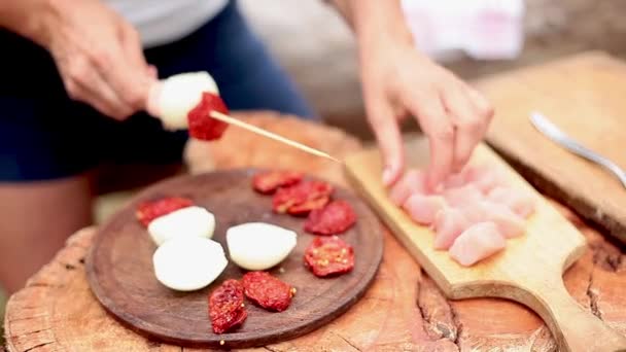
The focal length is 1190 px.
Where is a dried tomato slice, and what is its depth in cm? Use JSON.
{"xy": [302, 198], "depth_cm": 100.7}
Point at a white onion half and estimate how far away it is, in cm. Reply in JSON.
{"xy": [188, 262], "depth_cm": 90.8}
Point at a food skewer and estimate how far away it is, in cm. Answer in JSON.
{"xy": [271, 135], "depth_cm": 97.0}
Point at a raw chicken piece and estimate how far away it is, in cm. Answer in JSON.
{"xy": [495, 216], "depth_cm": 95.4}
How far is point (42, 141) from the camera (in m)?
1.16
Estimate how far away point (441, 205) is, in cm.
97.6
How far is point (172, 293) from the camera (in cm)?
91.0
